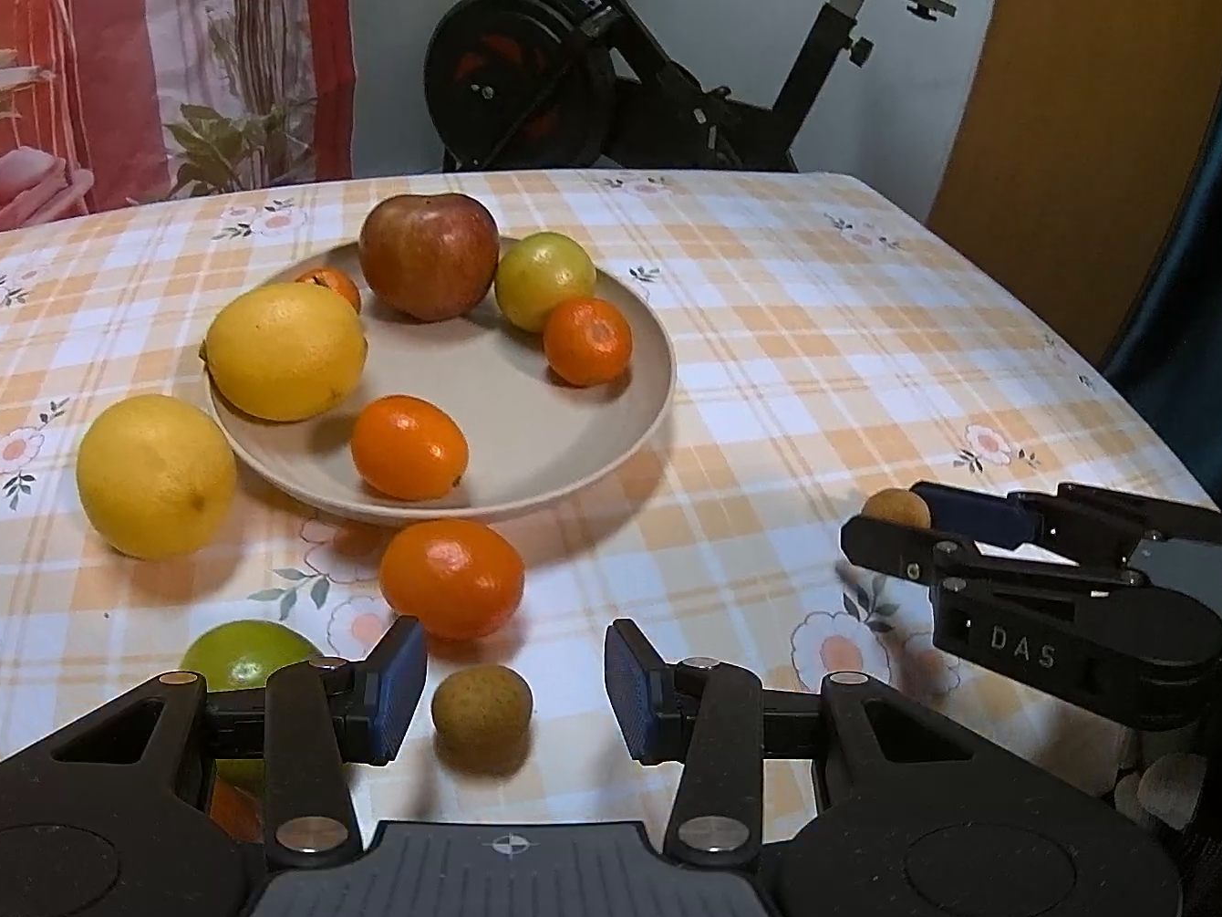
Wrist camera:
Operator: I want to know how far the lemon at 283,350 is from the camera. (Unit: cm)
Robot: 23.8 cm.
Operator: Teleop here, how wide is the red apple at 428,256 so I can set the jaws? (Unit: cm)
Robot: 6.4 cm.
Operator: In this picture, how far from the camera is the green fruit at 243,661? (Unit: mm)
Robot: 156 mm.
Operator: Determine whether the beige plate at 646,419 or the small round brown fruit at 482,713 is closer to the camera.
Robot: The small round brown fruit.
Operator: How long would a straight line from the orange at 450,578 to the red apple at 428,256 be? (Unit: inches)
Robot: 6.2 in.
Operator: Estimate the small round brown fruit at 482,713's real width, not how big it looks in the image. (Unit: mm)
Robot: 27 mm.
